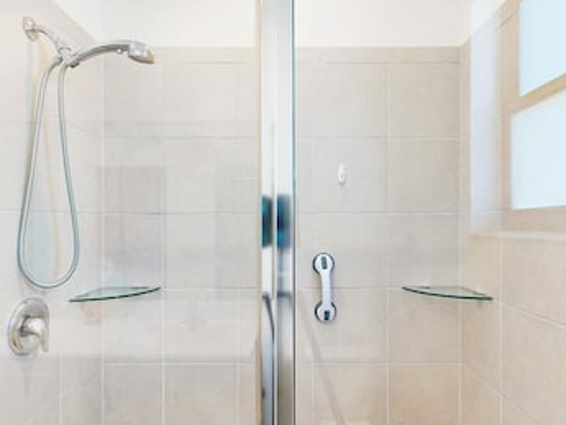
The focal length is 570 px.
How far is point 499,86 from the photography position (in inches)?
39.8

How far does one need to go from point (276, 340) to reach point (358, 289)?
17 centimetres

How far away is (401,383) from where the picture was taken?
39.3 inches

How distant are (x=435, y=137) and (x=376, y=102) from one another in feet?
0.39

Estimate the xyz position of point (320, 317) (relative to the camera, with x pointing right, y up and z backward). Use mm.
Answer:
(66, -184, -987)

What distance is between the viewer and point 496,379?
100 centimetres

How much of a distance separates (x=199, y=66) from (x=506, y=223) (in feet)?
1.98

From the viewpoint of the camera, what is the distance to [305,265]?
3.21 feet

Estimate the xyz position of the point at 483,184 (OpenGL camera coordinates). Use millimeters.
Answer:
(354, 49, -1000)

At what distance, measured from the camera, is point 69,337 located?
1013mm

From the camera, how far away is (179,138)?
98 centimetres

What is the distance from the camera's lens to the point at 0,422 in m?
1.04

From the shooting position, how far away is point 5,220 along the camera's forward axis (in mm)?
1027

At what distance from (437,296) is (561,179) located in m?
0.31

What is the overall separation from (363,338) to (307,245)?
198 mm

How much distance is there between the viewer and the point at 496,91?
1010mm

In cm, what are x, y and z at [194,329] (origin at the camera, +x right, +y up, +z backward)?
(-15, -20, -98)

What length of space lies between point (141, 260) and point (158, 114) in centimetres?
25
